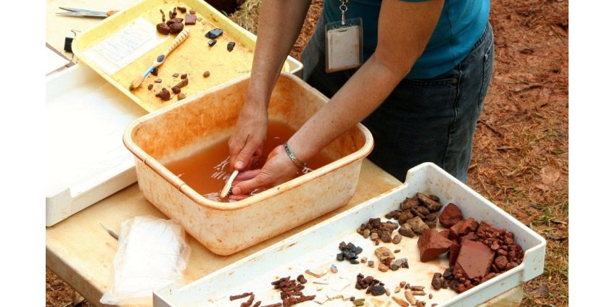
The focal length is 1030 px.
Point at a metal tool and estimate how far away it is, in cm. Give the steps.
Location: (85, 12)
Endpoints: (56, 13), (119, 11)
Apparent size = √((119 − 56)² + (13 − 11)²) = 63 px
True size ≈ 13.4 cm
Distance = focal length × true size / apparent size = 1030 × 13.4 / 63 = 219.1 cm
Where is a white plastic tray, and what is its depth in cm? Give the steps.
Location: (85, 142)
Endpoints: (77, 211), (91, 69)
Apparent size = √((91 − 77)² + (211 − 69)²) = 143 px
True size ≈ 24.5 cm
Distance = focal length × true size / apparent size = 1030 × 24.5 / 143 = 176.5 cm
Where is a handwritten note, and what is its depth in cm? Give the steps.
Location: (125, 45)
Endpoints: (93, 61), (156, 30)
Apparent size = √((156 − 93)² + (61 − 30)²) = 70 px
True size ≈ 13.2 cm
Distance = focal length × true size / apparent size = 1030 × 13.2 / 70 = 194.2 cm
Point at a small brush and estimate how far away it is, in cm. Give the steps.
Location: (160, 58)
Endpoints: (130, 89), (189, 29)
Apparent size = √((189 − 130)² + (89 − 29)²) = 84 px
True size ≈ 15.9 cm
Distance = focal length × true size / apparent size = 1030 × 15.9 / 84 = 195.0 cm
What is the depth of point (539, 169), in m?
2.566
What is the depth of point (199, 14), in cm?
205.5
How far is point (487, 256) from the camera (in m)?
1.518
